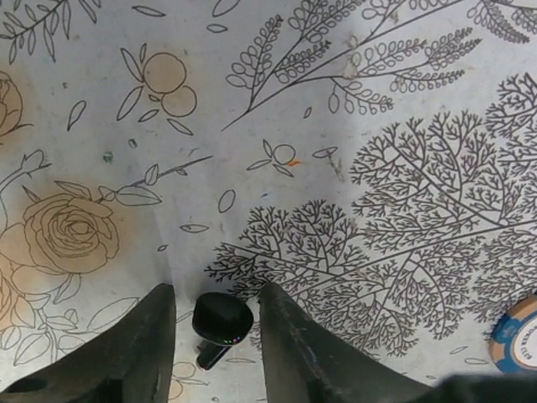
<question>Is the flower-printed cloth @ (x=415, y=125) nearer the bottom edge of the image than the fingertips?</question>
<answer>No.</answer>
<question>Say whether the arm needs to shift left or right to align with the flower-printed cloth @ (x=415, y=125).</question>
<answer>Right.</answer>
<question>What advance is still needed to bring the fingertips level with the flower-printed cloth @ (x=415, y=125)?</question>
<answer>~2.1 cm.</answer>
